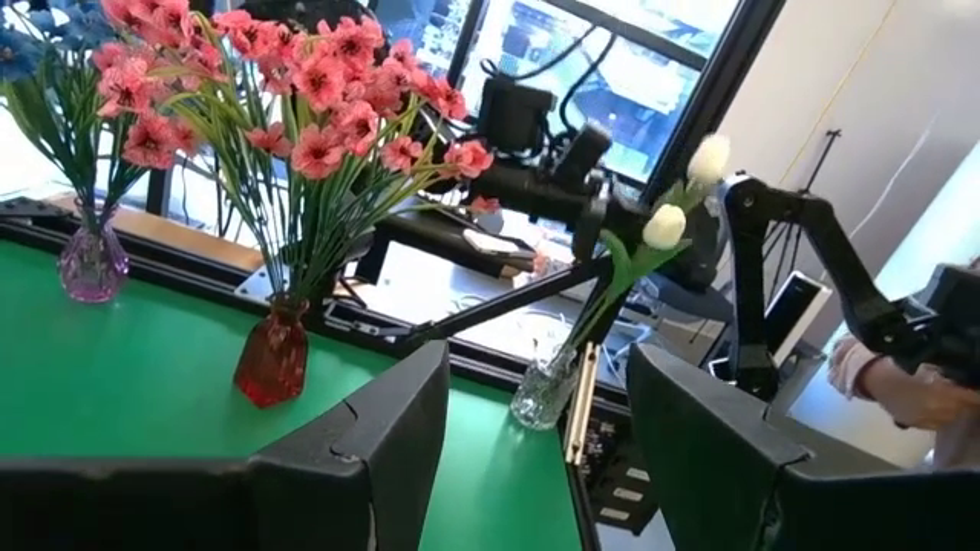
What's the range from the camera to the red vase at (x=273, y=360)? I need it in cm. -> 48.5cm
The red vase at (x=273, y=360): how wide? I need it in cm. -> 5.8cm
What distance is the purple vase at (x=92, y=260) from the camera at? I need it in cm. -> 51.8cm
